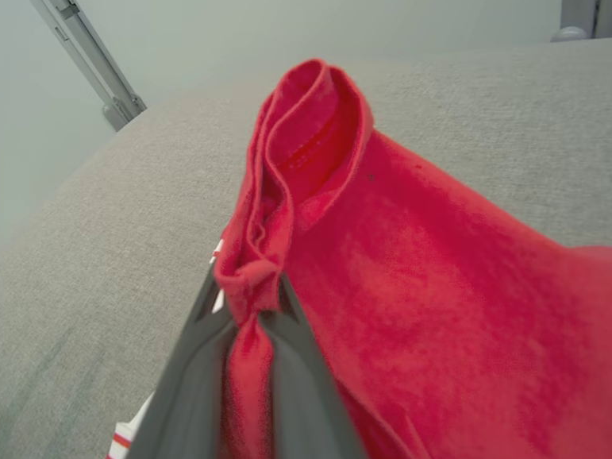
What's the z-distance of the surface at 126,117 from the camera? 1047 millimeters
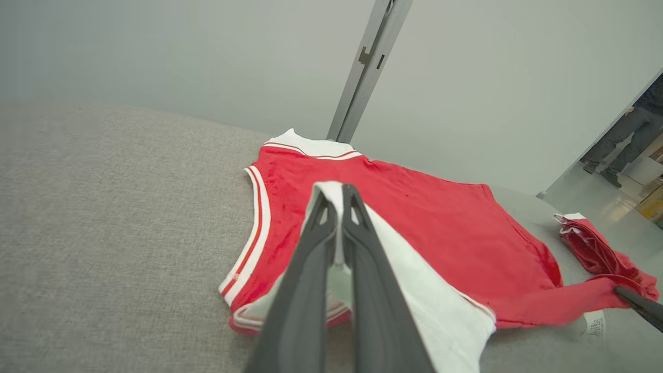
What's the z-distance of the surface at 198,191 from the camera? 248 millimeters
